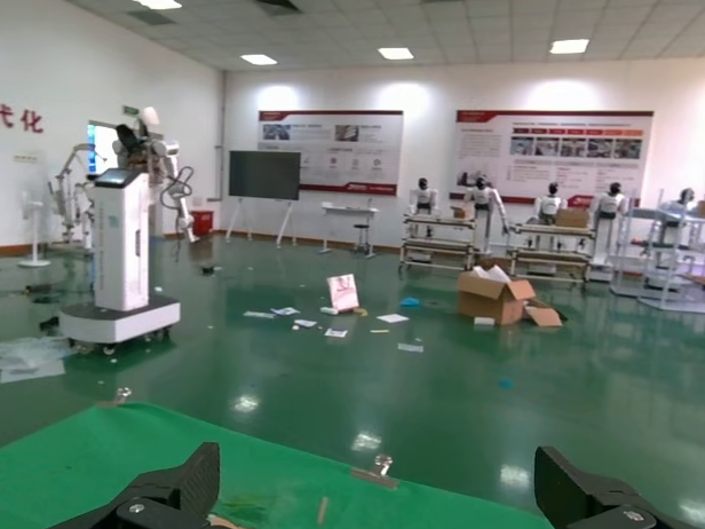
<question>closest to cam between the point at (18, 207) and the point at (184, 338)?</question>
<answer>The point at (184, 338) is closest.</answer>
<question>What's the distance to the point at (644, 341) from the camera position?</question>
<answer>Somewhere near 4.05 metres.</answer>
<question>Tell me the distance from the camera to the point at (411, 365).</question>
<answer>About 3.10 metres from the camera.</answer>
